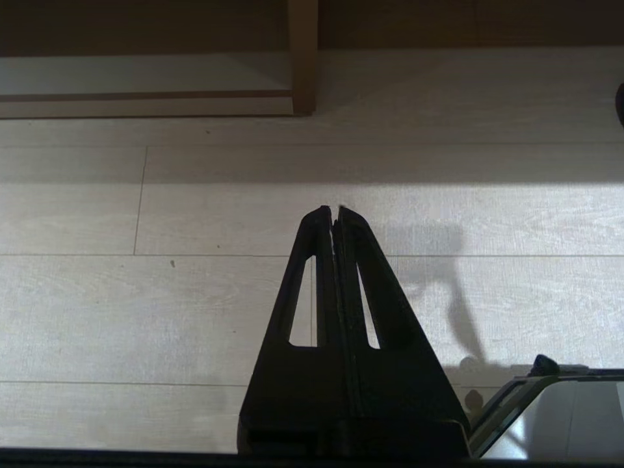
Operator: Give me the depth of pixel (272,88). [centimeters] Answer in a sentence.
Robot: Looking through the camera, pixel (272,88) is about 66.5 centimeters away.
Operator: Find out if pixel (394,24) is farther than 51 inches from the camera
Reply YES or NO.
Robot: NO
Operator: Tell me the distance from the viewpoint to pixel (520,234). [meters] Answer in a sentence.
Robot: From where the picture was taken, pixel (520,234) is about 0.678 meters away.
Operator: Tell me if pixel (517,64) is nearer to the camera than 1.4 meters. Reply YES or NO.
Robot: YES
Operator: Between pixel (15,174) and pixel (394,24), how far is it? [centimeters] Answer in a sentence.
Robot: Going straight from pixel (394,24) to pixel (15,174) covers 72.5 centimeters.
